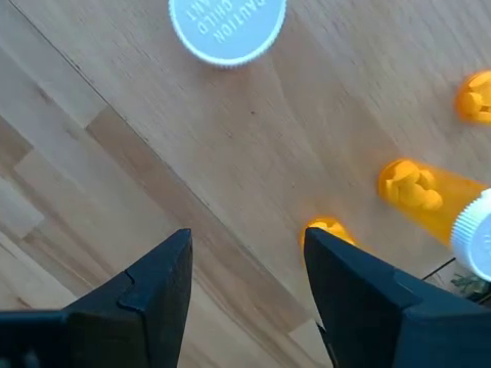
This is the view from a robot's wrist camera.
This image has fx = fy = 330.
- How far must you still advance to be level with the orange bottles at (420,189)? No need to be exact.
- 3 centimetres forward.
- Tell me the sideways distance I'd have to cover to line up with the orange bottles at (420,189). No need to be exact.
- Close to 7 centimetres right.
